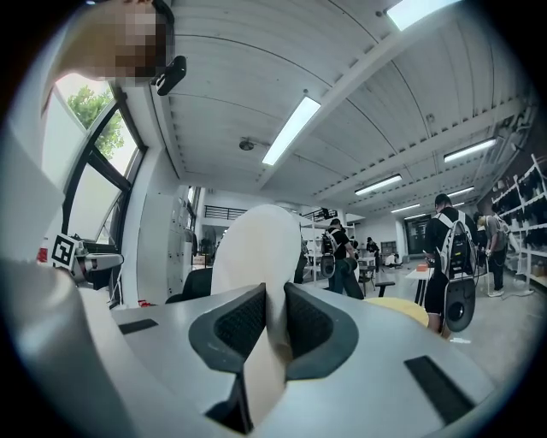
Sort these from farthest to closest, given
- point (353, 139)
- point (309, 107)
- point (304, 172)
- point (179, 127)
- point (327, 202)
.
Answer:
point (327, 202)
point (304, 172)
point (353, 139)
point (179, 127)
point (309, 107)

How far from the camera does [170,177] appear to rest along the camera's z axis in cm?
208.2

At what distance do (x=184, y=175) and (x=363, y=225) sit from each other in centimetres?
634.9

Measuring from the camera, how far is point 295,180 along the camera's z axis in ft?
10.585

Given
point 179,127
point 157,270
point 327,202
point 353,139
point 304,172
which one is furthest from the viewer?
point 327,202

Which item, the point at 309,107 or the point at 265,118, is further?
the point at 265,118

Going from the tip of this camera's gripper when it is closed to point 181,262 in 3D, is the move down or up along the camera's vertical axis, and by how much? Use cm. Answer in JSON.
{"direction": "down", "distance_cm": 63.5}

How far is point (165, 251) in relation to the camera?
4.303 feet

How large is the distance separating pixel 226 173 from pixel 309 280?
11.911ft

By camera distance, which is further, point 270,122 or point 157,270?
point 270,122

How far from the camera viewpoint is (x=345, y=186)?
3.103 m

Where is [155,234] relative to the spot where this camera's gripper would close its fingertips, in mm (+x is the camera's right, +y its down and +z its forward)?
(-1515, 106, 1184)

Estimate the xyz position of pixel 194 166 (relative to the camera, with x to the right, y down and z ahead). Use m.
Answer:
(-1.813, -1.248, 2.498)

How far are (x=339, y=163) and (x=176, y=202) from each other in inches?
119.33

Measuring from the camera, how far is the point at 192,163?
94.35 inches

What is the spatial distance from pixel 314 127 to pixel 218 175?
245.5 centimetres

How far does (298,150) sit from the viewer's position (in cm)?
215.8

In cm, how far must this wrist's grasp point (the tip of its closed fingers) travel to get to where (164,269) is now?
186.9

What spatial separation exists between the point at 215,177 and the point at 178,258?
2.093m

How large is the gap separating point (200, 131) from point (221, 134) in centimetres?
34.6

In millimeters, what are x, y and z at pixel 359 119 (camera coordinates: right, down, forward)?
(1180, -1451, 1357)

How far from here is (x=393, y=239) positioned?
12.979ft

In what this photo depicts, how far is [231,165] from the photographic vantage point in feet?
8.501

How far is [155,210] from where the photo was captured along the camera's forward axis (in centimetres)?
133.8

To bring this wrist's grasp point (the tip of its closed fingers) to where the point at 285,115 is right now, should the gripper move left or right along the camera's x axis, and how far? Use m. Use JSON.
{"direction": "right", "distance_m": 0.133}

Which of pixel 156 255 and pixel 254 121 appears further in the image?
pixel 254 121

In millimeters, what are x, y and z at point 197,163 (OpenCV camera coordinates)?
(-1677, -1261, 2423)
